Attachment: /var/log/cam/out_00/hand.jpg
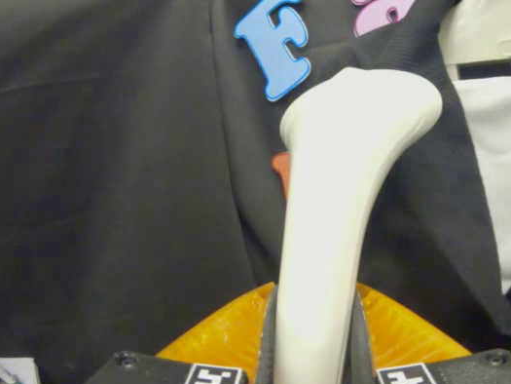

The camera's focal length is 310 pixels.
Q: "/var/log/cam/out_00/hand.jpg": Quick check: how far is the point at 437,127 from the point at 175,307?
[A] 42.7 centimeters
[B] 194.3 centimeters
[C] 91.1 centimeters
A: [C] 91.1 centimeters
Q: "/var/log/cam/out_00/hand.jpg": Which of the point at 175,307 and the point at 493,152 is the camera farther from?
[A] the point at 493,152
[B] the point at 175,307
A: [B] the point at 175,307
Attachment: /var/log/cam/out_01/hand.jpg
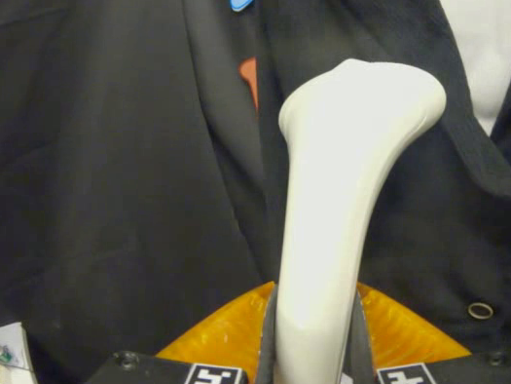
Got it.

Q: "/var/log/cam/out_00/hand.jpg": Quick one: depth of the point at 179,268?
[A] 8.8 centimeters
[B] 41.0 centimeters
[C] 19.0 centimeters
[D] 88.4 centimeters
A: [D] 88.4 centimeters
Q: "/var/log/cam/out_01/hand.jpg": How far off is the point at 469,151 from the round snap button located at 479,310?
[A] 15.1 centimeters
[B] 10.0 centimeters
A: [A] 15.1 centimeters
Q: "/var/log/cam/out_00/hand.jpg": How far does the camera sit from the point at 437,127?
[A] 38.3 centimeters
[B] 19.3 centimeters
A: [B] 19.3 centimeters
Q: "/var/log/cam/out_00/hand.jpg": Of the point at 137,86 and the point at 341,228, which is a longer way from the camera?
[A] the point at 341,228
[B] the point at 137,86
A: [B] the point at 137,86
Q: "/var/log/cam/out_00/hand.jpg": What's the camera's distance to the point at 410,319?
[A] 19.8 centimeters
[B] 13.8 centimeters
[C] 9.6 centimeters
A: [C] 9.6 centimeters
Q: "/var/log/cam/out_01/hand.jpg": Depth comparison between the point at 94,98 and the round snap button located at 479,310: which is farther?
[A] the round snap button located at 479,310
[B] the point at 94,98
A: [B] the point at 94,98
